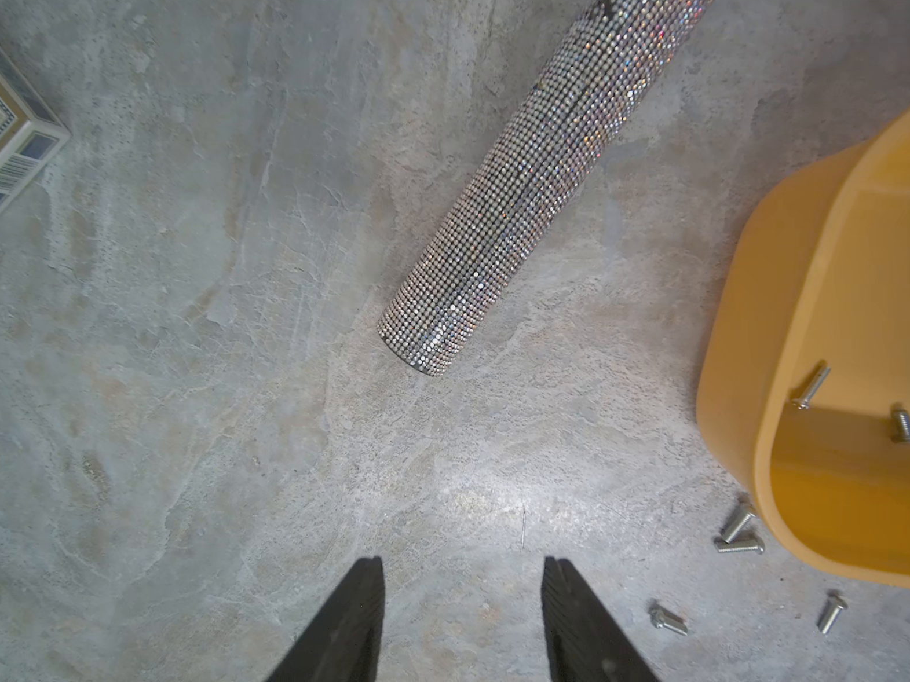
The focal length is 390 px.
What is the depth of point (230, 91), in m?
0.18
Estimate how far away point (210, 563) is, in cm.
22.9
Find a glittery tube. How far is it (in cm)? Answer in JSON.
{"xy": [621, 41], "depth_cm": 13.7}
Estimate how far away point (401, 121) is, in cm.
18.0
